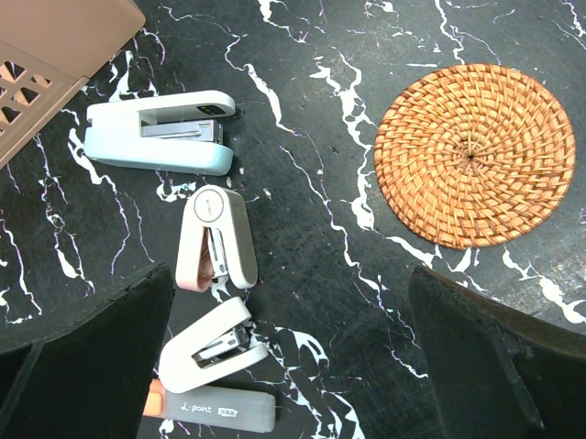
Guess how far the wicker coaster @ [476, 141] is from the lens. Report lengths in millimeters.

Approximately 223 mm

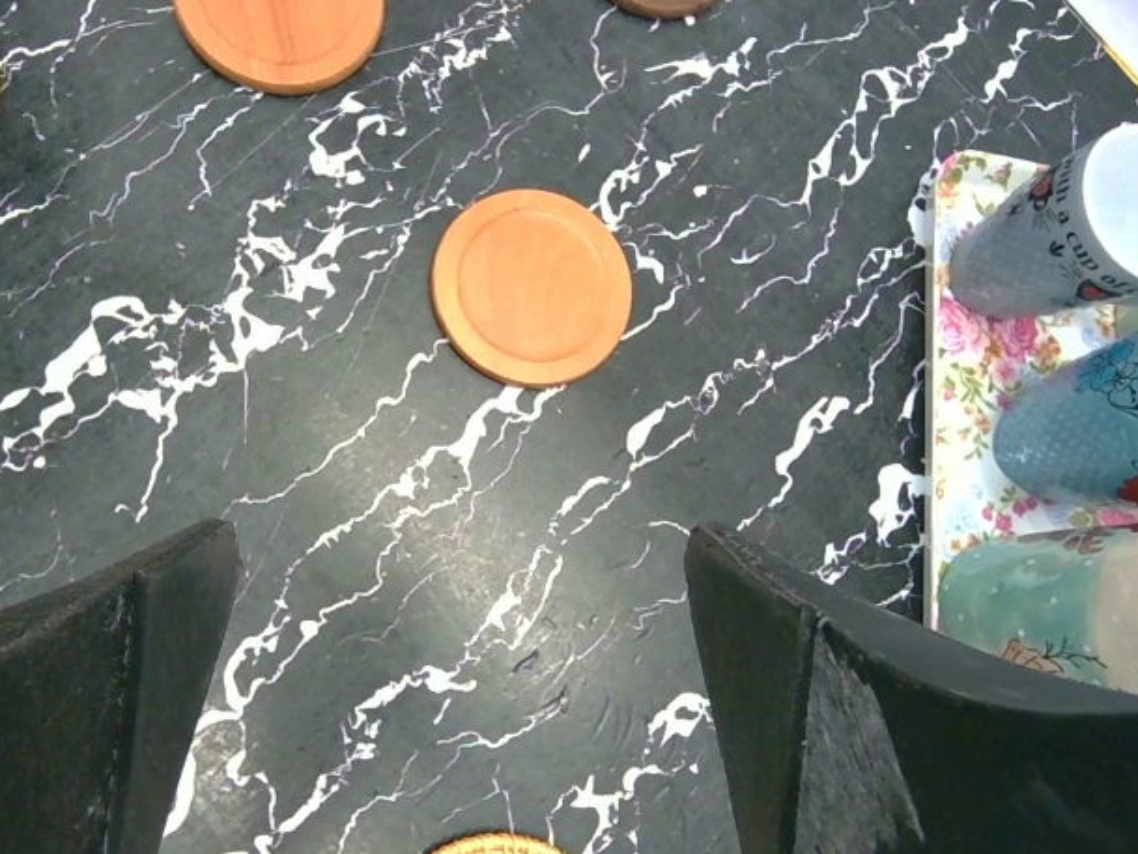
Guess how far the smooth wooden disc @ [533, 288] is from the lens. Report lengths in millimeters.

Approximately 357 mm

